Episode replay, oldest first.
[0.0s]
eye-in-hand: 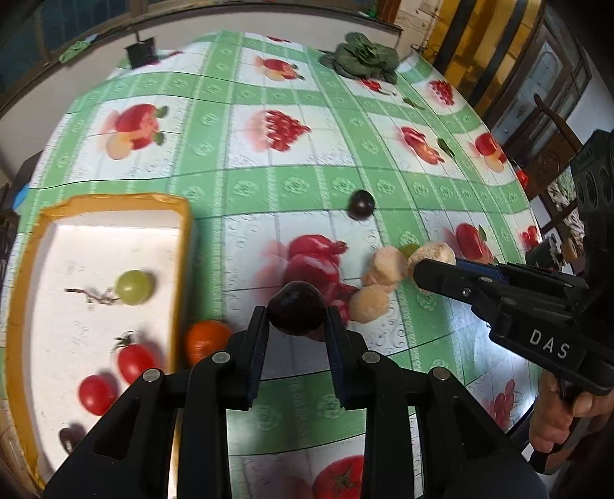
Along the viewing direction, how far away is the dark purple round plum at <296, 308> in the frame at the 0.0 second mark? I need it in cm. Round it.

The distance from the camera to the dark purple round plum at <296, 308> in the frame at the 0.0 second mark is 11 cm.

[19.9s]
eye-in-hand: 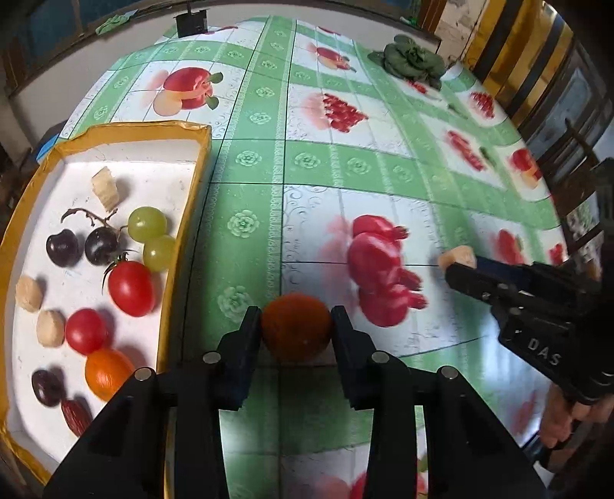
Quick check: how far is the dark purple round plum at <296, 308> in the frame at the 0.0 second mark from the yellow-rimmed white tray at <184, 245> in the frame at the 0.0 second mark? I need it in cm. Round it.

The dark purple round plum at <296, 308> in the frame at the 0.0 second mark and the yellow-rimmed white tray at <184, 245> in the frame at the 0.0 second mark are 8 cm apart.

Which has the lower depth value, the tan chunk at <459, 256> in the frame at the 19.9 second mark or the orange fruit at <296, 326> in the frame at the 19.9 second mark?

Comparing how far the tan chunk at <459, 256> in the frame at the 19.9 second mark and the orange fruit at <296, 326> in the frame at the 19.9 second mark are from the camera, the nearer is the orange fruit.

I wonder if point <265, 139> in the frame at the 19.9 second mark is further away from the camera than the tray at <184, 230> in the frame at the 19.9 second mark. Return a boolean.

True

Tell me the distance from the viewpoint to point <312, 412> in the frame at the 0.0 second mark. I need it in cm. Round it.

The estimated depth of point <312, 412> in the frame at the 0.0 second mark from the camera is 14 cm.

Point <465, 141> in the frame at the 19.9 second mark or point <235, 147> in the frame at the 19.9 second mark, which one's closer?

Of point <235, 147> in the frame at the 19.9 second mark and point <465, 141> in the frame at the 19.9 second mark, the lower depth value goes to point <235, 147> in the frame at the 19.9 second mark.

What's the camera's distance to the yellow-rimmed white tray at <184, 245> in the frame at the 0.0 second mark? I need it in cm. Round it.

In camera coordinates, the yellow-rimmed white tray at <184, 245> in the frame at the 0.0 second mark has a depth of 14 cm.

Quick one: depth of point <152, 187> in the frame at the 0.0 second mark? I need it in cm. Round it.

Point <152, 187> in the frame at the 0.0 second mark is at a depth of 21 cm.

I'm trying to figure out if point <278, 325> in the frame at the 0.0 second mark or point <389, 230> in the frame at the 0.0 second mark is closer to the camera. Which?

Checking point <278, 325> in the frame at the 0.0 second mark against point <389, 230> in the frame at the 0.0 second mark, the one with less depth is point <278, 325> in the frame at the 0.0 second mark.

